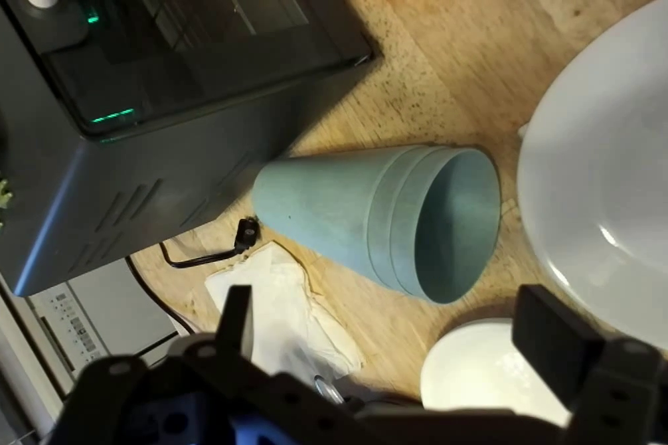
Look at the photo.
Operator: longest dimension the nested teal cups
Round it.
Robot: About 0.17 meters
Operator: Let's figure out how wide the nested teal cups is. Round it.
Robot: About 0.08 meters
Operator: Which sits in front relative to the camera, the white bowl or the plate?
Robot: The plate
